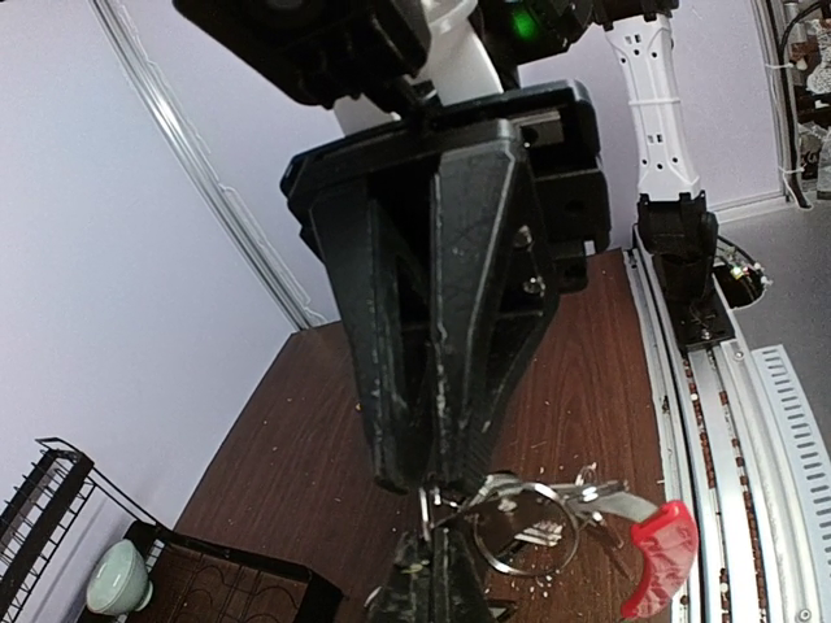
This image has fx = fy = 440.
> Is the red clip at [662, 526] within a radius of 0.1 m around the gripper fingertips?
Yep.
